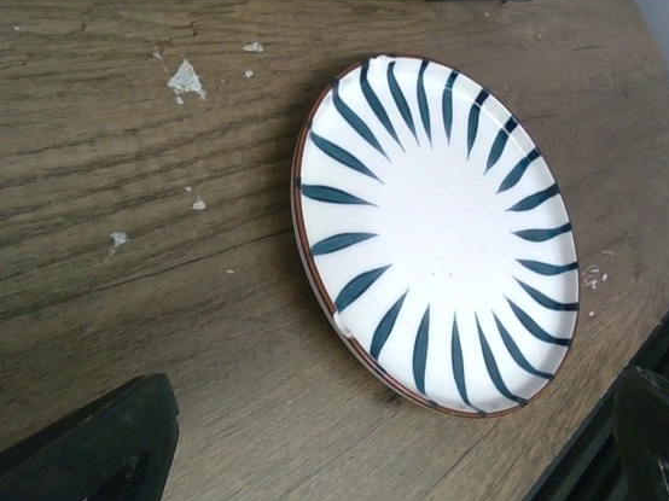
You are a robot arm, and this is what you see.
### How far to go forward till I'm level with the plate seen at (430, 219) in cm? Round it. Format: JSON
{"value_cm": 17}

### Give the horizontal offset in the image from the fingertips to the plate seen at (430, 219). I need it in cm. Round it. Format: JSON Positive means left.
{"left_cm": -2}

